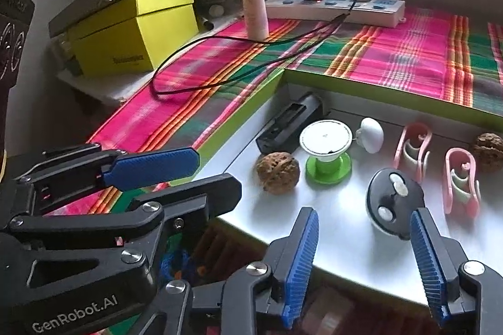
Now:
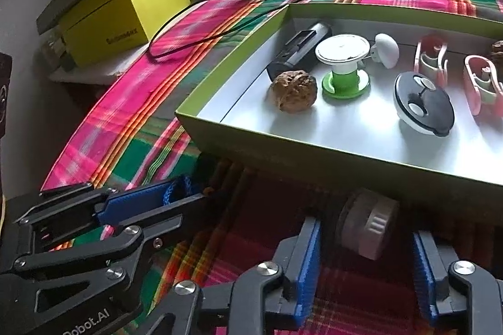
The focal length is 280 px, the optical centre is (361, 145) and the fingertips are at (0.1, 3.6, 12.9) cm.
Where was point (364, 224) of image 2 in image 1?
[320, 322]
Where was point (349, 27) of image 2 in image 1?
[339, 102]
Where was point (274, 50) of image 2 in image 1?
[266, 118]
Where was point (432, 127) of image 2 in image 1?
[397, 232]
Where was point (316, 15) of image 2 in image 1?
[310, 84]
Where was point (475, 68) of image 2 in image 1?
[455, 164]
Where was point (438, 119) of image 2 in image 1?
[405, 224]
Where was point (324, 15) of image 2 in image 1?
[318, 85]
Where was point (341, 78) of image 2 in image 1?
[323, 164]
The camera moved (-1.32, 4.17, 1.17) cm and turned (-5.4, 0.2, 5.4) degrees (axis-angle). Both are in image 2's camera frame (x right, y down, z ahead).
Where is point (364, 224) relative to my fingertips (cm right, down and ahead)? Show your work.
Match in image 1: (320, 322)
Lens distortion: too large to triangulate
Depth by eye ~ 10.4 cm
Right of the camera = (x - centre x) * depth / focal length = (364 - 361) * 10.4 / 280 = 0.1 cm
Down from the camera = (y - centre y) * depth / focal length = (224 - 145) * 10.4 / 280 = 2.9 cm
Offset = (right, down, depth) - fingertips = (0.1, 2.9, 10.4) - (0.1, 3.6, 12.9) = (0.0, -0.7, -2.5) cm
Between the fingers? maybe
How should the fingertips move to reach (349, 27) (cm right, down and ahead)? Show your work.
Match in image 1: (339, 102)
Lens distortion: too large to triangulate
Depth by eye ~ 22.3 cm
Right of the camera ~ -1.1 cm
Down from the camera ~ -10.0 cm
Offset = (right, down, depth) - fingertips = (-1.1, -10.0, 22.3) - (0.1, 3.6, 12.9) = (-1.2, -13.6, 9.4) cm
Between the fingers? no
